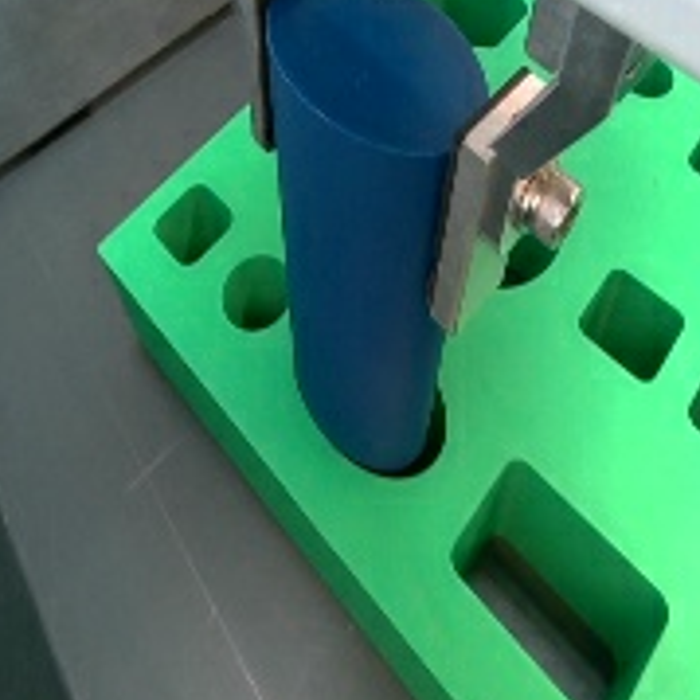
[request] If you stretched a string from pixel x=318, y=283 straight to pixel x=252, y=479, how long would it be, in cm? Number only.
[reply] 10.8
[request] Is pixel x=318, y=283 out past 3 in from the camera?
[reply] Yes
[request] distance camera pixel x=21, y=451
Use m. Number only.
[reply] 0.261
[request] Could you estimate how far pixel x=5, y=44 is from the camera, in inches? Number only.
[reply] 12.8
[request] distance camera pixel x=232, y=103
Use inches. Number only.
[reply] 13.6
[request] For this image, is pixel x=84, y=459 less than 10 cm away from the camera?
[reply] No
